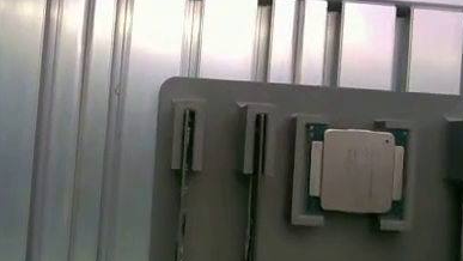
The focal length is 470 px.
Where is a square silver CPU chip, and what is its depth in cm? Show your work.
Position in the image: (358, 157)
Opposite edges: (354, 213), (361, 129)
Size in pixels = √((361 − 354)² + (213 − 129)²) = 84 px
Real size ≈ 4.4 cm
Distance = focal length × real size ÷ size in pixels = 470 × 4.4 ÷ 84 = 24.6 cm
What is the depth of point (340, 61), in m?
0.27
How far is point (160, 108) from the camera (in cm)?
25.9
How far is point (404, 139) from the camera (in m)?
0.25
